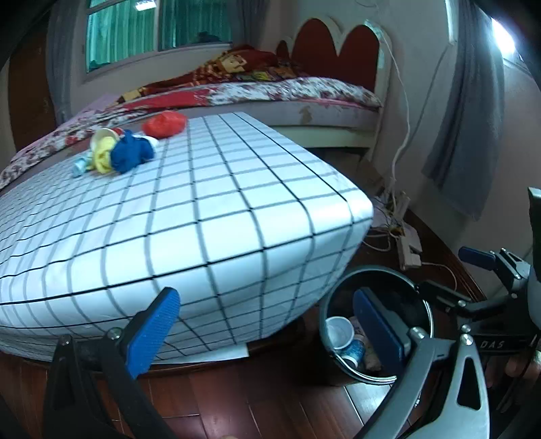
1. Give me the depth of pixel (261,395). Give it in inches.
14.8 in.
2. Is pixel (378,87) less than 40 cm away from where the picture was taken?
Nope.
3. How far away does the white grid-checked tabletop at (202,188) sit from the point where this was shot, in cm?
20.9 cm.
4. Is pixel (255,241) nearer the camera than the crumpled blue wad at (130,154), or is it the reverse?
Pixel (255,241).
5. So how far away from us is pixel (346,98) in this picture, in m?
0.707 m.
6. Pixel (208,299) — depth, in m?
0.172 m.
